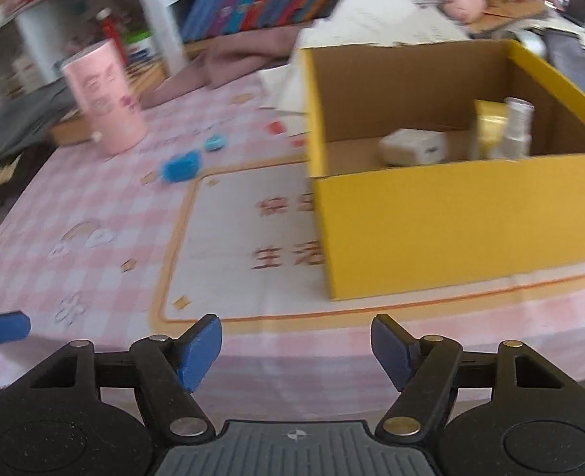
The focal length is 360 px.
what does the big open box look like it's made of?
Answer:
it looks like it's made of cardboard.
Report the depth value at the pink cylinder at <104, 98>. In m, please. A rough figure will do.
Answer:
0.43 m
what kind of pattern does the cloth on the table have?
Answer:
checked
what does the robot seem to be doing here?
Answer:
tidying or sorting small items
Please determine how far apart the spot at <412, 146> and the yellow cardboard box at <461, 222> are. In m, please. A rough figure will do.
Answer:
0.14 m
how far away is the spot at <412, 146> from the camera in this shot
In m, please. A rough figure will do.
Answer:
0.32 m
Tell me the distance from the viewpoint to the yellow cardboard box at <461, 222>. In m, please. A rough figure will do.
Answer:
0.21 m
